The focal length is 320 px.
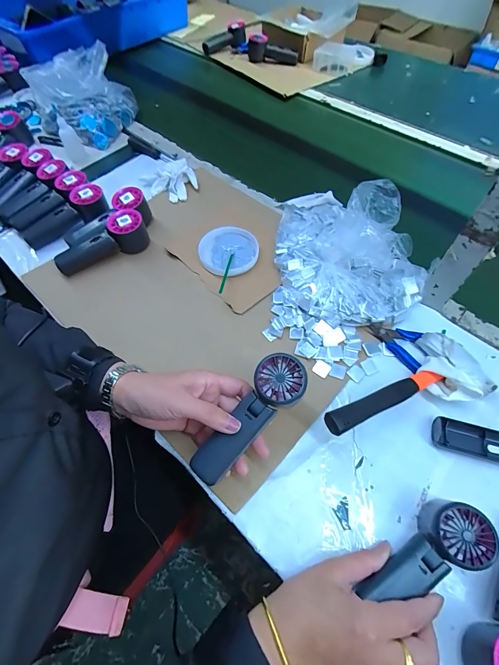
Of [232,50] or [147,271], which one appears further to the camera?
[232,50]

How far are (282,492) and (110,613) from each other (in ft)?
0.703

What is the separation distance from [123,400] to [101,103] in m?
0.784

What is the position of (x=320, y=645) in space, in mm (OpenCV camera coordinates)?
(59, 260, 263)

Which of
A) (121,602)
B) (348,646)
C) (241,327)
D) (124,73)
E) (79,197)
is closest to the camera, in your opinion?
(348,646)

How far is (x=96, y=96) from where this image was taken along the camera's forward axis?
754mm

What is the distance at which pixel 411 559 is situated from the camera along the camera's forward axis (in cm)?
30.5

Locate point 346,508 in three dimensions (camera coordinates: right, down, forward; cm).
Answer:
(10.9, 19.6, 35.5)

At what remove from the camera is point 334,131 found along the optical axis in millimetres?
852

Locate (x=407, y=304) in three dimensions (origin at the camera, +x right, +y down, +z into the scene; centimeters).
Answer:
(23.5, -4.2, 47.1)

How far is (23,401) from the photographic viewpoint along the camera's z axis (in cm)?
24.8

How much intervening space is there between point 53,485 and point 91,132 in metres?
0.791

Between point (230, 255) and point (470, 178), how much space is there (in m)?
0.603

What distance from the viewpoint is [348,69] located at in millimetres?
954

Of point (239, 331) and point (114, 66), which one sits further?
point (114, 66)

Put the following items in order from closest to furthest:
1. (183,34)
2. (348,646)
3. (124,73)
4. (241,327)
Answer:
1. (348,646)
2. (241,327)
3. (124,73)
4. (183,34)

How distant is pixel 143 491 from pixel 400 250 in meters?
0.572

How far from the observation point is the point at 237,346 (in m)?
0.518

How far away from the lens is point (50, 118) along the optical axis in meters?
0.797

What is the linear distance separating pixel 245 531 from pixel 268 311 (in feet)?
0.956

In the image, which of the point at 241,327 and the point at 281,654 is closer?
the point at 281,654

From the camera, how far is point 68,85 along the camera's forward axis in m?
0.723

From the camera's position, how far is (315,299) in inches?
18.52
